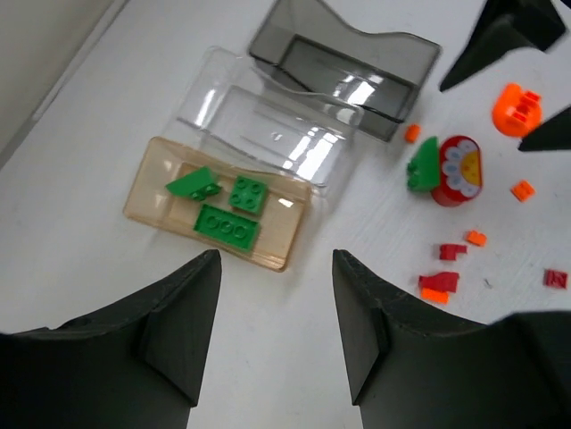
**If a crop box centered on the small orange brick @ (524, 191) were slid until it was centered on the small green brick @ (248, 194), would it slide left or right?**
left

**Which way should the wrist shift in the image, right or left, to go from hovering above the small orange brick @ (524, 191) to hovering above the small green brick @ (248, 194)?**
left

